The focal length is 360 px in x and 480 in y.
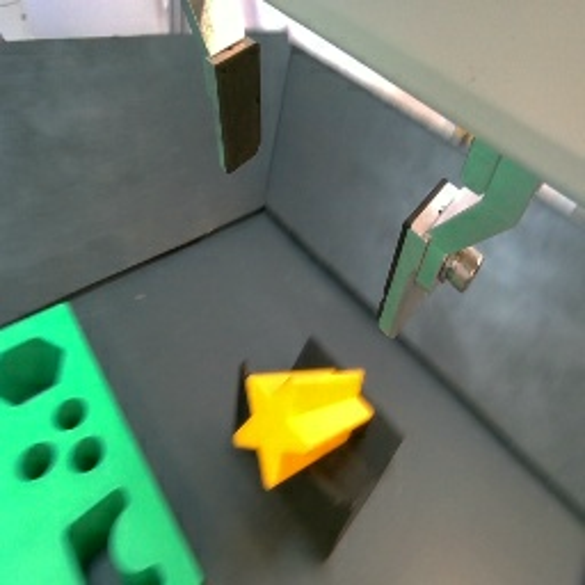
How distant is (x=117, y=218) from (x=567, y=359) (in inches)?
20.65

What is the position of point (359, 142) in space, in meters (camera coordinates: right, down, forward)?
(0.110, -0.168, 0.527)

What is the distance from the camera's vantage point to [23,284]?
1.209 feet

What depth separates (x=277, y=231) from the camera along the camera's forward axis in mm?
550

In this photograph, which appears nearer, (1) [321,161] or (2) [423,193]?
(2) [423,193]

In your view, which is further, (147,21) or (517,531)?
(147,21)

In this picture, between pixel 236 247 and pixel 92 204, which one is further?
pixel 236 247

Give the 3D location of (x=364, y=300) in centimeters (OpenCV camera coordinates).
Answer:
(10.5, 0.6, 47.8)

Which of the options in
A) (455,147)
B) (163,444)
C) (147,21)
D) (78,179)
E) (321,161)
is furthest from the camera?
(147,21)

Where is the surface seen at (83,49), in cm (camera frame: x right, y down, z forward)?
(-23.6, -21.5, 41.3)

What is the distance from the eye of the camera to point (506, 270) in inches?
16.64

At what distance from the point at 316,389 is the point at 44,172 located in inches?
13.64

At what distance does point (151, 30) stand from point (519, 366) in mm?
1013

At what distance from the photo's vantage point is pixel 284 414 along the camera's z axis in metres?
0.219

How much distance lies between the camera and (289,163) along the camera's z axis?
22.28 inches

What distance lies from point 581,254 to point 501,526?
24.4cm

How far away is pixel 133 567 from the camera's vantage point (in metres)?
0.222

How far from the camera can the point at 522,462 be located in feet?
1.263

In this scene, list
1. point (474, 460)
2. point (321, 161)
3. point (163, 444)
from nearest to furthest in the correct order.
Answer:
point (163, 444) → point (474, 460) → point (321, 161)

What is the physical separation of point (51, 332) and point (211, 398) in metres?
0.150

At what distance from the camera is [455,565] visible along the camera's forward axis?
0.309 metres

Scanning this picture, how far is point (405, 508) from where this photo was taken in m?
0.331

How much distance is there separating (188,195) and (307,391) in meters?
0.326
